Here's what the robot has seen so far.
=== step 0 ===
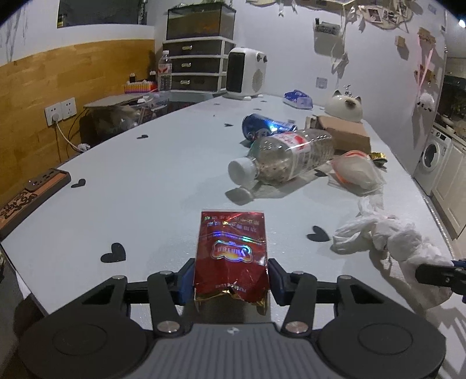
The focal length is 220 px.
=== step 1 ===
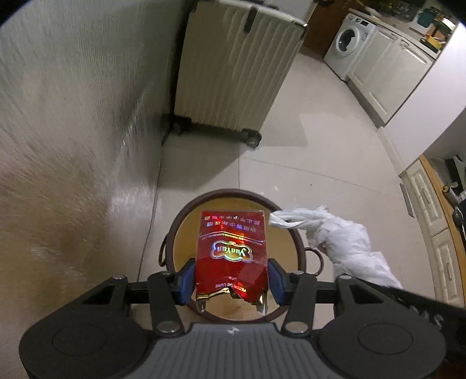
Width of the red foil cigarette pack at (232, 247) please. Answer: About 49 mm
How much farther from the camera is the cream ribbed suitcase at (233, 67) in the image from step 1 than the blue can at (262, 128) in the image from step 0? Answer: 184 mm
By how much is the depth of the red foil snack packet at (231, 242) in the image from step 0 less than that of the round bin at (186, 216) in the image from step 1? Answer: 213 mm
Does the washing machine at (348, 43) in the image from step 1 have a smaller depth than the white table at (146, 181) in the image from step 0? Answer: No
